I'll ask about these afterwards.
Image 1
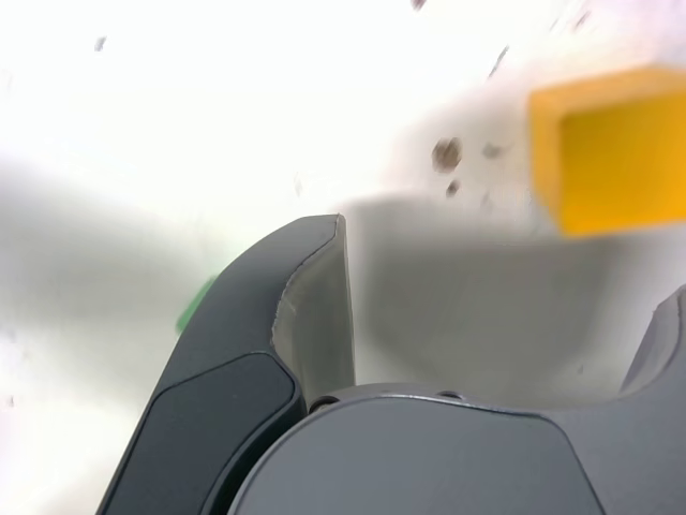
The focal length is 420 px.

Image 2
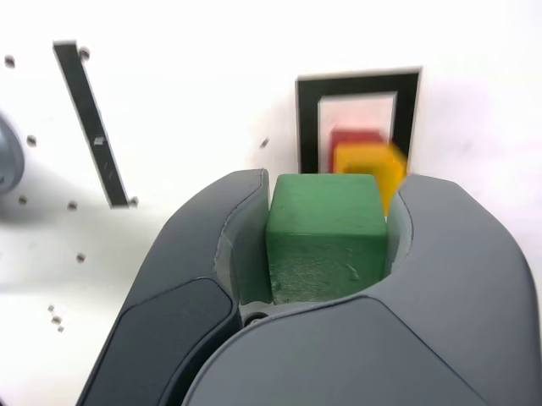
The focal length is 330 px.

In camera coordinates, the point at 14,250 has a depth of 364 mm.
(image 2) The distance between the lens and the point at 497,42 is 246 mm.
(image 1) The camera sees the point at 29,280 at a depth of 242 mm.
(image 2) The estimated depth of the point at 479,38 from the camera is 245 mm.
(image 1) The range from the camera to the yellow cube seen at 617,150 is 116 mm.
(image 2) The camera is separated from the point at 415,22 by 242 mm.
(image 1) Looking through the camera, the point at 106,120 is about 183 mm away.
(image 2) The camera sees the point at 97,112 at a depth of 285 mm.
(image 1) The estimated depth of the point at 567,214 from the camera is 127 mm.
